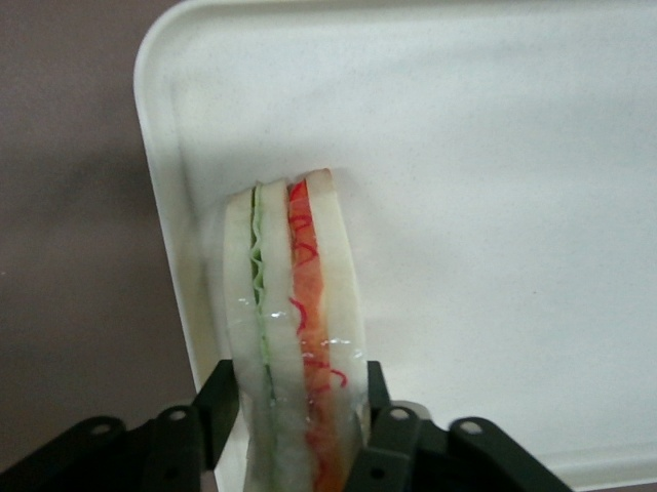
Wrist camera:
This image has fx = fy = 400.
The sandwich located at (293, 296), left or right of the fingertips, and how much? 1 mm left.
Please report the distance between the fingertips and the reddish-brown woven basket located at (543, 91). Reddish-brown woven basket not visible.
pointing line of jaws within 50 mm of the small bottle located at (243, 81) Not in view.
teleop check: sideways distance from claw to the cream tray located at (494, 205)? 89 mm right.
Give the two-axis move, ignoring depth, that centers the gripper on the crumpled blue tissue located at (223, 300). Crumpled blue tissue not visible.
